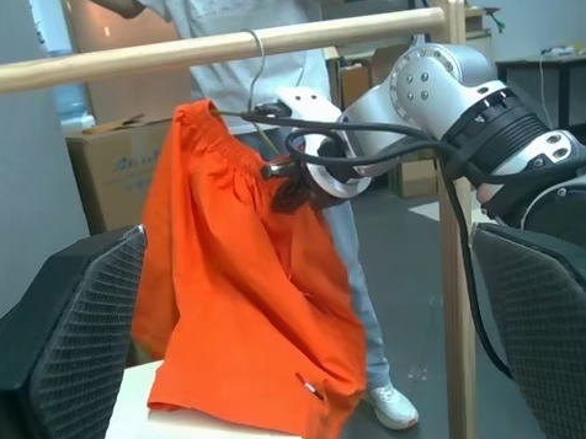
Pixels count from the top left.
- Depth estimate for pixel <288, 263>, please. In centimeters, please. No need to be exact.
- The depth is 50 centimeters.
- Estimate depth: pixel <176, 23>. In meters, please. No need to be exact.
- Its depth is about 0.96 meters.
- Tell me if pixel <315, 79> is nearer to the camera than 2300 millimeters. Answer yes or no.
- yes
